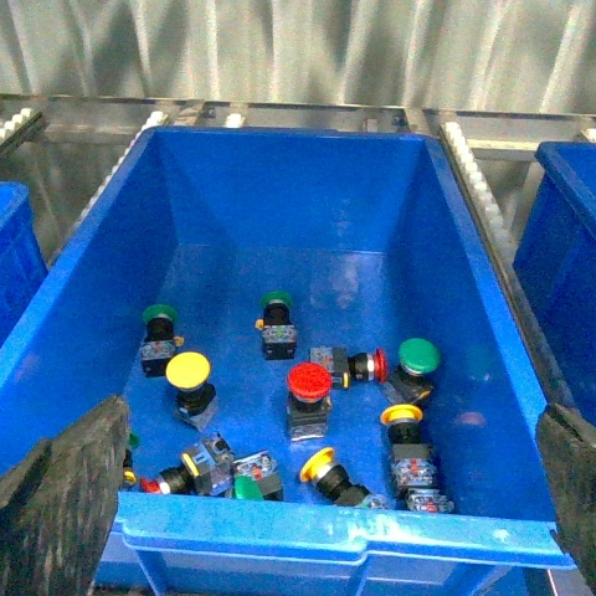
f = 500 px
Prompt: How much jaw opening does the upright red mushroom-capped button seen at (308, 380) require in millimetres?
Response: 40 mm

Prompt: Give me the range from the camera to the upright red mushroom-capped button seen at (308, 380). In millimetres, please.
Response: 438 mm

